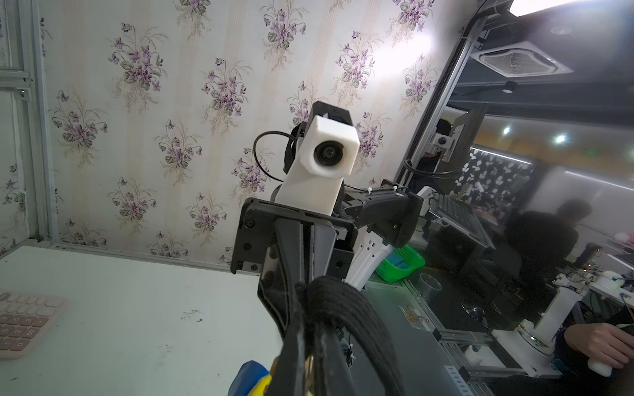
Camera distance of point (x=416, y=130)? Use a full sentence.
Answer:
From where the picture was taken, point (x=416, y=130) is about 75.8 centimeters away.
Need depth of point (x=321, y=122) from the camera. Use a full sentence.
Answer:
The distance between the lens and point (x=321, y=122) is 14.2 centimeters.
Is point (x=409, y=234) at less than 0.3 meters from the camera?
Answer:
No.
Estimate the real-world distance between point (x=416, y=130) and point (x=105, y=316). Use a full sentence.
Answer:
Point (x=105, y=316) lies at a distance from point (x=416, y=130) of about 96.9 centimeters.
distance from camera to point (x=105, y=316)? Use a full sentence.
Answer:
Relative to the camera, point (x=105, y=316) sits at a depth of 48.7 centimeters.
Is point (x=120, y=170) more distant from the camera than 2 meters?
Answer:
No.
